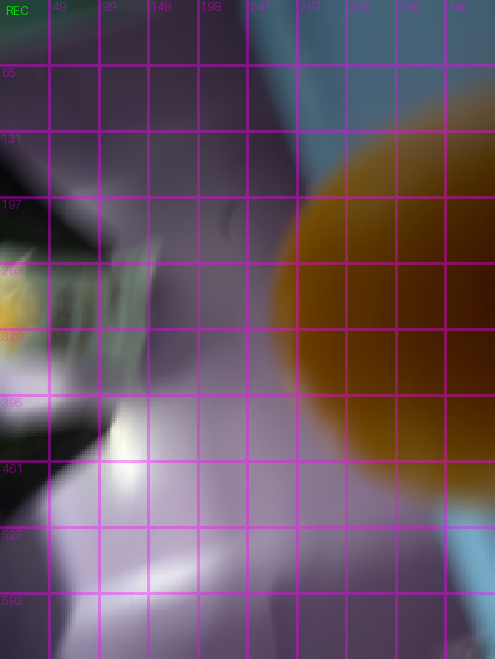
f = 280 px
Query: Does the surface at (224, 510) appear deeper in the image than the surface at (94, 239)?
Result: yes
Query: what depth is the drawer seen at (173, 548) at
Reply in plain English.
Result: Approximately 4.5 inches.
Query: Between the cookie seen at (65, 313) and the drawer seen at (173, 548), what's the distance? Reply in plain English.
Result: Straight line: 4.2 inches.
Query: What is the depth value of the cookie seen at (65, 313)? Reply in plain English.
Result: Somewhere near 4.5 inches.
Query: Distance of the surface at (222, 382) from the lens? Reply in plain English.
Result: Somewhere near 4.7 inches.
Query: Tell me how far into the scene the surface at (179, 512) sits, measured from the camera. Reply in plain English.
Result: Looks like 4.5 inches.
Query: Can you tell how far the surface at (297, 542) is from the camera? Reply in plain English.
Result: It's 4.4 inches away.
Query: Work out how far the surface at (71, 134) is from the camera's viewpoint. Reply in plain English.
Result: 4.3 inches.
